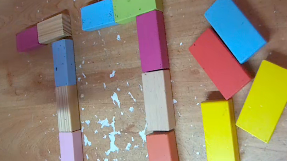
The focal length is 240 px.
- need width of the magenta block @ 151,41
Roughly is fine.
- Probably around 3 cm.
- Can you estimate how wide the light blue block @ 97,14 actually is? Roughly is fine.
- roughly 3 cm
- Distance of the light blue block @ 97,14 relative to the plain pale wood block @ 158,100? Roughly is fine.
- Just about 13 cm.
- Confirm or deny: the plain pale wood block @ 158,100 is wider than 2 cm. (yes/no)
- yes
